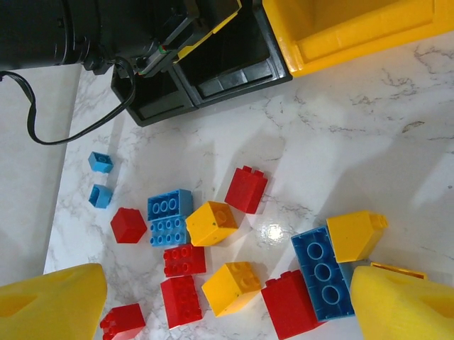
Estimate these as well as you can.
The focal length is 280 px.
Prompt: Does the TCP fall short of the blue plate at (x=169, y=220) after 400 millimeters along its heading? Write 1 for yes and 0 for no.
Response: 0

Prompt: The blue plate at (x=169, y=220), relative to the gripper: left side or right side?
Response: Left, as far as I can tell.

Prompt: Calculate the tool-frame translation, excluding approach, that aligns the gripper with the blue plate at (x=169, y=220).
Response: It's 71 millimeters left and 117 millimeters down in the gripper's frame.

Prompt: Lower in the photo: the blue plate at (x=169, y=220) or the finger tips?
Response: The finger tips are lower in the photo.

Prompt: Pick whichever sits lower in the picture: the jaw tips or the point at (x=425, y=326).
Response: In the picture, the point at (x=425, y=326) appears lower than the jaw tips.

